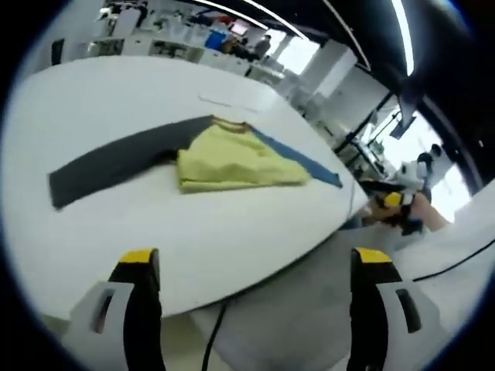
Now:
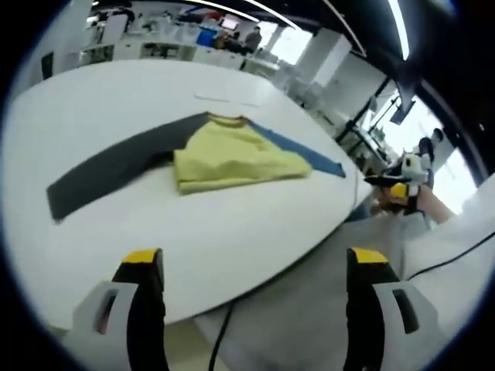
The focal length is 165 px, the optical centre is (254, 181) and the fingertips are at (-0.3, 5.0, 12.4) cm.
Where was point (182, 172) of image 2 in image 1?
[185, 172]
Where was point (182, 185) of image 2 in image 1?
[184, 184]
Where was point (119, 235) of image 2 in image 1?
[118, 228]
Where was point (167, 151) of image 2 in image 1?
[171, 150]
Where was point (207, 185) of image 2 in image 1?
[208, 185]
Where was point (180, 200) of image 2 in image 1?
[181, 199]
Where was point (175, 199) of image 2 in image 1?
[176, 197]
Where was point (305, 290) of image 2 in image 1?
[299, 292]
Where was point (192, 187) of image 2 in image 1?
[194, 187]
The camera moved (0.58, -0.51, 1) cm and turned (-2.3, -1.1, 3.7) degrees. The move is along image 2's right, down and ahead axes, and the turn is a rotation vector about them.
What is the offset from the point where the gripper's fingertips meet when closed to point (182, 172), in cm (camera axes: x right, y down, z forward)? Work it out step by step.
Match in image 1: (185, 172)
Lens distortion: small
Corrected for the turn = (185, 172) rotated by (2.3, 1.1, -3.7) degrees = (188, 170)
Disparity in x = 188 - 182 = 6 px, too small to triangulate
Depth: about 25.6 cm
Right of the camera: about -12.1 cm
Down from the camera: about -1.5 cm
From the fingertips = (right, down, depth) - fingertips = (-12.1, -1.5, 25.6) - (-0.3, 5.0, 12.4) = (-11.8, -6.5, 13.2) cm
Is that point where the fingertips would close? no
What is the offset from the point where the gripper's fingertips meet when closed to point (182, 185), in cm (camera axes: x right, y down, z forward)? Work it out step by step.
Match in image 1: (184, 184)
Lens distortion: small
Corrected for the turn = (184, 184) rotated by (2.3, 1.1, -3.7) degrees = (188, 182)
Disparity in x = 188 - 182 = 6 px, too small to triangulate
Depth: about 25.6 cm
Right of the camera: about -11.9 cm
Down from the camera: about 0.7 cm
From the fingertips = (right, down, depth) - fingertips = (-11.9, 0.7, 25.6) - (-0.3, 5.0, 12.4) = (-11.6, -4.3, 13.2) cm
Is that point where the fingertips would close? no
